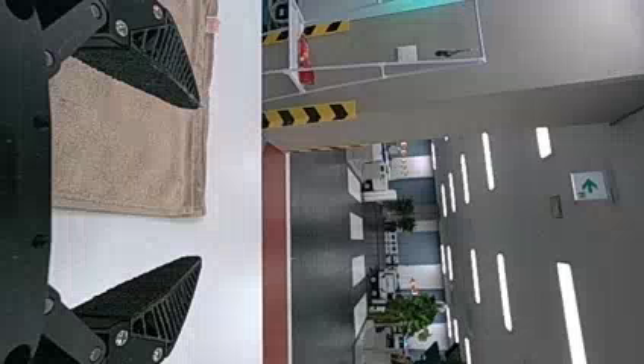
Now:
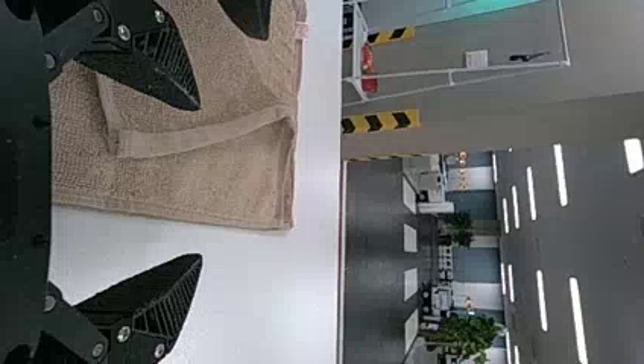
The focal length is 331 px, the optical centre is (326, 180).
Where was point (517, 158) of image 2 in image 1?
[452, 146]
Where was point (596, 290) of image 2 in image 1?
[517, 263]
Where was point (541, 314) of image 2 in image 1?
[475, 289]
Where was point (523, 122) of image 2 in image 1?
[449, 112]
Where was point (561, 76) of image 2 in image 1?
[481, 71]
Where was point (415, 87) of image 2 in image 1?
[351, 79]
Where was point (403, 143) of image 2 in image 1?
[341, 134]
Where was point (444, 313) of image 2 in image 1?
[390, 295]
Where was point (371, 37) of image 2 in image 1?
[308, 29]
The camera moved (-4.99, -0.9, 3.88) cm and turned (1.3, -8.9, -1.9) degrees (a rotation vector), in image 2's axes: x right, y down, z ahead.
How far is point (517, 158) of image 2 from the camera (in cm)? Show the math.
Same point in image 1: (452, 146)
Lens distortion: small
Corrected for the turn = (452, 146) rotated by (-1.3, 8.9, 1.9) degrees = (516, 157)
Shift in x = 516 - 517 = -1 px, too small to triangulate
Depth by eye ≈ 905.7 cm
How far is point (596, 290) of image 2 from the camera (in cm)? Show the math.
Same point in image 1: (517, 263)
Lens distortion: small
Corrected for the turn = (517, 263) rotated by (-1.3, 8.9, 1.9) degrees = (591, 289)
Shift in x = 591 - 596 = -5 px, too small to triangulate
Depth by eye ≈ 438.2 cm
